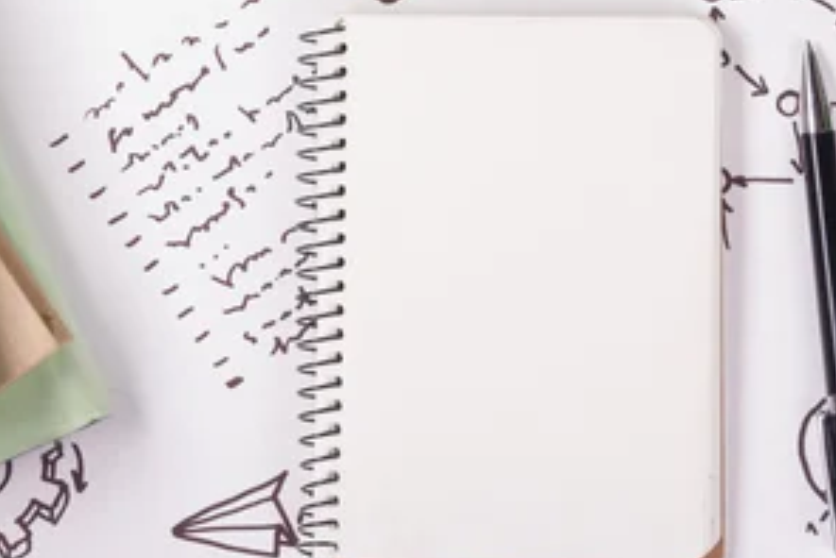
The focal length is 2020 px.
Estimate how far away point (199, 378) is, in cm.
54.0
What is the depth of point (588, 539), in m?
0.53
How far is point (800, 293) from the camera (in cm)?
54.1
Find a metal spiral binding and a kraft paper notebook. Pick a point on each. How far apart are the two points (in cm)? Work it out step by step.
Metal spiral binding: pixel (318, 279), depth ≈ 53.8 cm
Kraft paper notebook: pixel (514, 295), depth ≈ 53.2 cm
Gap across the image ≈ 5.2 cm
Depth gap = 53.8 − 53.2 = 0.6 cm
Straight-line distance = √(gap across the image² + depth gap²) = √(5.2² + 0.6²) = 5.2 cm
